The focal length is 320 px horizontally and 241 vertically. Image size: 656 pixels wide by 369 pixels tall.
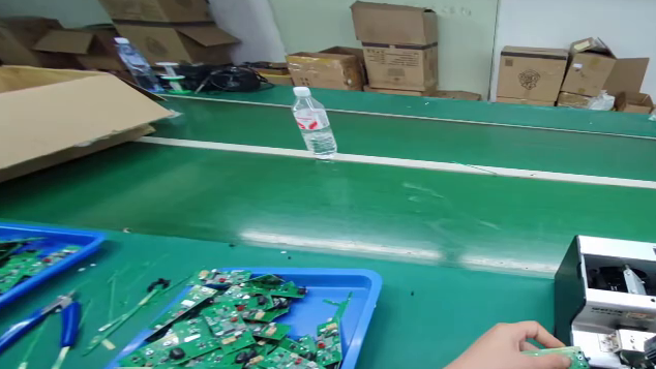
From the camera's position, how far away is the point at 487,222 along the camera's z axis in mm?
583

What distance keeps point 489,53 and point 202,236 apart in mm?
3058

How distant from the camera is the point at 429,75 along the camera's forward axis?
274.4cm

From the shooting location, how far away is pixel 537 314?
0.367 meters

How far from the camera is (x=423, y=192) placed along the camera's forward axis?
719 mm

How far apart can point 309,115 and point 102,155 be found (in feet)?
2.075

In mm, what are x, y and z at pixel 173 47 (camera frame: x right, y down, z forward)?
(-1099, -1474, 3667)

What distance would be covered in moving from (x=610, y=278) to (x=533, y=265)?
13.4cm

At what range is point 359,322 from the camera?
0.420 meters

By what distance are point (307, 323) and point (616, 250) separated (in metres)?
0.423

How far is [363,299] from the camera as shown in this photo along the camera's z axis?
453mm

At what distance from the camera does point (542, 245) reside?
19.50 inches

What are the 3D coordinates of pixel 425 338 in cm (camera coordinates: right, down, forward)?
(11.4, 26.5, 39.4)

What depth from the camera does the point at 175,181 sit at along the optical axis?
100.4 centimetres

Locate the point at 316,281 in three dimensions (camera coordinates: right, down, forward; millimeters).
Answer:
(-16, 190, 523)

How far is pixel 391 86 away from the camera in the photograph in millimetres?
2829
